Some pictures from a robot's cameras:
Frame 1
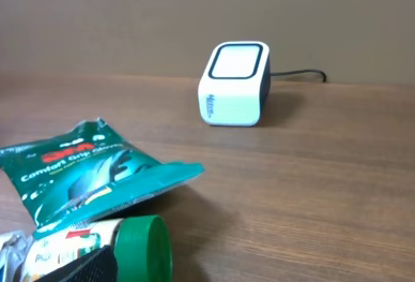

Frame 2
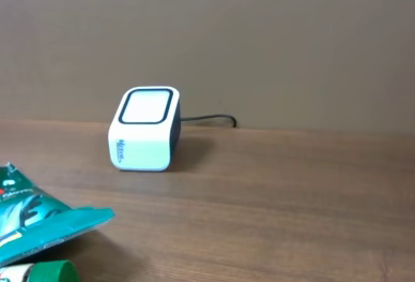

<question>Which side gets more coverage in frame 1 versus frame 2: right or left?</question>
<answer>left</answer>
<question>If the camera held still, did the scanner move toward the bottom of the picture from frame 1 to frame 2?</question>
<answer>yes</answer>
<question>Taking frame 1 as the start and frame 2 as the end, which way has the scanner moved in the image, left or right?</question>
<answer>left</answer>
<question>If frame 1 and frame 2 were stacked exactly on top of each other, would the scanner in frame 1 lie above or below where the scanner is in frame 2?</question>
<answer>above</answer>
